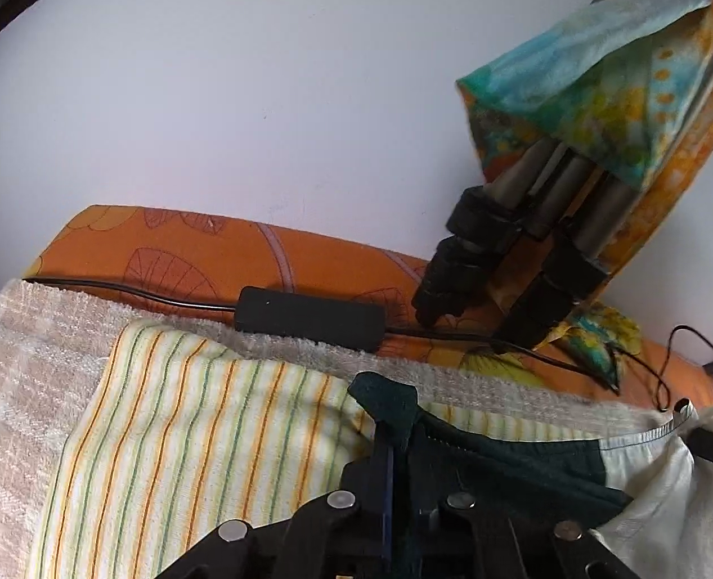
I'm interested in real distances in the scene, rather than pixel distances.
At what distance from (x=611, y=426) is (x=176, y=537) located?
21.6 cm

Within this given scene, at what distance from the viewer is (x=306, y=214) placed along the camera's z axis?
198mm

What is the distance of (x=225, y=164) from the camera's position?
178mm

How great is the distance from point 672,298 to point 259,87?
31.9 centimetres

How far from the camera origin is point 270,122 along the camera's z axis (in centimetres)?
16.1

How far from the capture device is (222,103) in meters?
0.154

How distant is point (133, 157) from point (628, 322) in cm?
37.2

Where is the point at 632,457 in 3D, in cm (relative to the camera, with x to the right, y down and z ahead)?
(15.3, 8.8, 13.0)

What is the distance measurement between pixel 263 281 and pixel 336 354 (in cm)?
5.7

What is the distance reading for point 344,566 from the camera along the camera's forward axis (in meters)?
0.054

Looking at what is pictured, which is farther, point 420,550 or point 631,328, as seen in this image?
point 631,328

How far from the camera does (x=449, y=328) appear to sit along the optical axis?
16.9 cm

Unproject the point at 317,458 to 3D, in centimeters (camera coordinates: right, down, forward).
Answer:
(-1.5, 5.8, 10.9)

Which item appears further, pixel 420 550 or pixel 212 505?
pixel 212 505

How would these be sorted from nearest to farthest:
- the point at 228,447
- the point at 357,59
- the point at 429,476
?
the point at 429,476, the point at 228,447, the point at 357,59

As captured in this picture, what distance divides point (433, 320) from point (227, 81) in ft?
0.532

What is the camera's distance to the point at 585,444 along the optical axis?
0.132 m

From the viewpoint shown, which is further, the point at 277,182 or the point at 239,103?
the point at 277,182

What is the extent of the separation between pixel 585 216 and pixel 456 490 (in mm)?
114

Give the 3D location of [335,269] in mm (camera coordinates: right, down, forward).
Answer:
(-12, -11, 187)

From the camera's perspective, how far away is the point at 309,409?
121mm

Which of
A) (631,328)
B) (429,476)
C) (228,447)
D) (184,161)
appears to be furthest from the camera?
(631,328)

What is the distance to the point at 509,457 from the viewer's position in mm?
119
